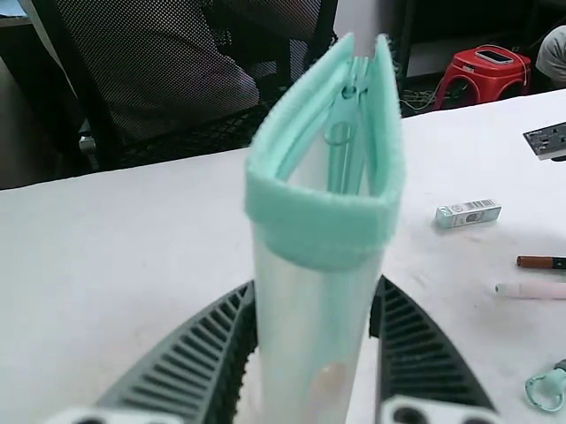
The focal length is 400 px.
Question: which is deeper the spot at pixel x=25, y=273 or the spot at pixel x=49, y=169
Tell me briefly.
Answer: the spot at pixel x=49, y=169

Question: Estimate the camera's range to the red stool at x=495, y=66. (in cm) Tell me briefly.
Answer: Looks like 133.9 cm.

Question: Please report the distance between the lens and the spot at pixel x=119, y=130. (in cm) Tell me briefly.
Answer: Approximately 64.3 cm.

